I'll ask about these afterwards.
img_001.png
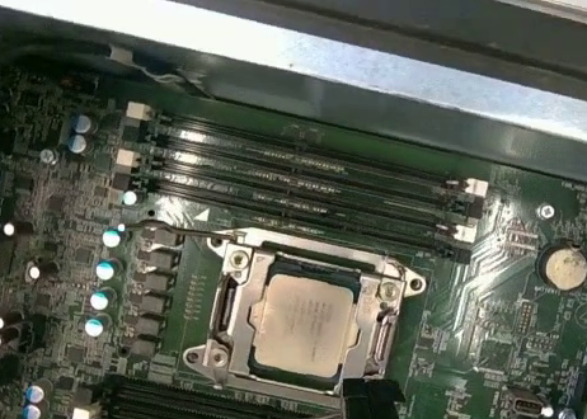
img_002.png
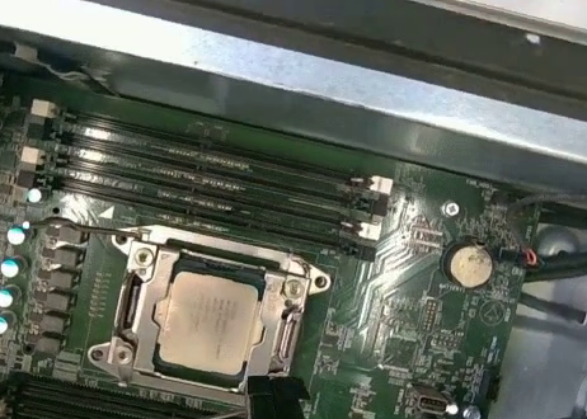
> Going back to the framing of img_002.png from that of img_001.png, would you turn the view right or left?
Right.
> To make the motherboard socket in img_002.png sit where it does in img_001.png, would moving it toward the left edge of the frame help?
No.
